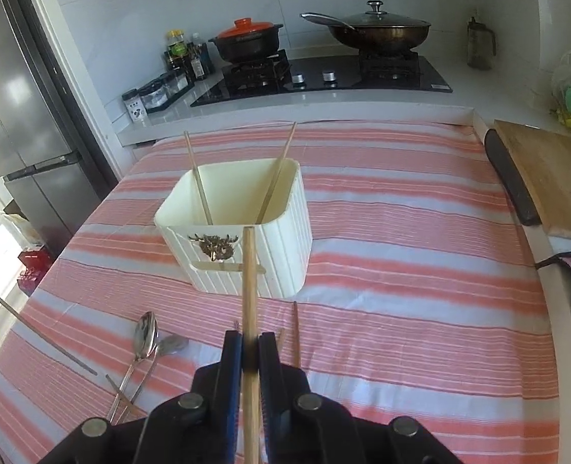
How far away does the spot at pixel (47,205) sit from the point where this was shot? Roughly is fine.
47in

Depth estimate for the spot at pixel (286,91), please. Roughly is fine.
31in

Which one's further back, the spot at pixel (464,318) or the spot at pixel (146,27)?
the spot at pixel (146,27)

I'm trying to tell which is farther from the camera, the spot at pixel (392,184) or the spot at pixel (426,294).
the spot at pixel (392,184)

